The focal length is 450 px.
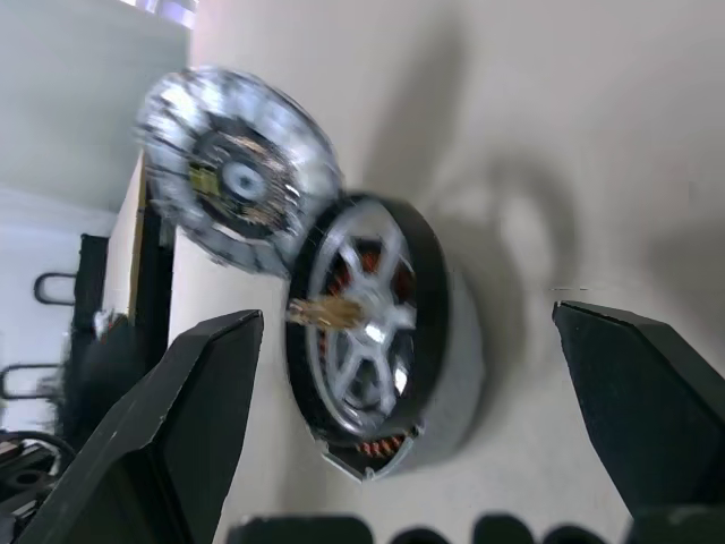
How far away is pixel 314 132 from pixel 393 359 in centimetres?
9.0

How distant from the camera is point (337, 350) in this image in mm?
174

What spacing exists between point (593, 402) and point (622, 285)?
46 mm

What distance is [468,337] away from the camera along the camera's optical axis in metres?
0.147

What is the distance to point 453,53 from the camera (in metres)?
0.189

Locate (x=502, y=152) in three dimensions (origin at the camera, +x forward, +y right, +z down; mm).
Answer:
(161, 52, -42)

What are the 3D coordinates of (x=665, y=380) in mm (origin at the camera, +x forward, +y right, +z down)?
(68, 47, 17)

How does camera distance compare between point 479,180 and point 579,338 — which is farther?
point 479,180

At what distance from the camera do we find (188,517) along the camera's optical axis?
0.209 ft

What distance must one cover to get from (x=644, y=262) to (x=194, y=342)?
0.112 metres

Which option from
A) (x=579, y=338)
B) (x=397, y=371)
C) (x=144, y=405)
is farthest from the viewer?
(x=397, y=371)

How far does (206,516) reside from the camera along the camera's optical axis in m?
0.069

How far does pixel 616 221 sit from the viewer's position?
0.124 meters

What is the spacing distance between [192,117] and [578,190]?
0.146 m

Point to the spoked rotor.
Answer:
(360,319)

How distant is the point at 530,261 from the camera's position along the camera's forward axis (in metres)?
0.144

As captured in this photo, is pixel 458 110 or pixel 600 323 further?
pixel 458 110

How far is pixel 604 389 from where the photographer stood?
0.085m
